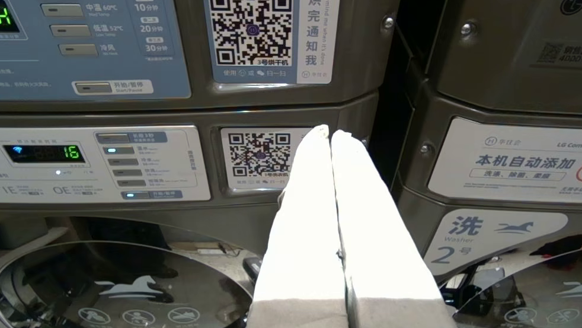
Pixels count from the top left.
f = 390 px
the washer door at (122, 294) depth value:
61.4 centimetres
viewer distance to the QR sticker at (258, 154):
39.4 centimetres
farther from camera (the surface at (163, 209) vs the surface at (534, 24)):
the surface at (163, 209)
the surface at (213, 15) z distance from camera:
29.0 centimetres
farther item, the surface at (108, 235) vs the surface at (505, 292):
the surface at (505, 292)
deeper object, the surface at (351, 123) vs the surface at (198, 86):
the surface at (351, 123)
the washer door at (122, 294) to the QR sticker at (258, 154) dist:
38.9 centimetres
